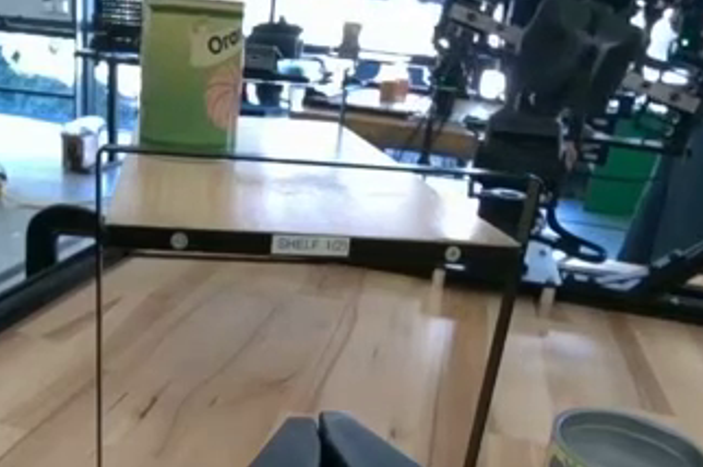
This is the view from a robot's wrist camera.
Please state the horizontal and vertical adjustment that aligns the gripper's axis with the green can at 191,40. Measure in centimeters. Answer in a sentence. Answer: Move the gripper 4.6 cm left and 7.0 cm up.
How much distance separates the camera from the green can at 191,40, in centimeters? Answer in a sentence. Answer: It's 42.5 cm away.
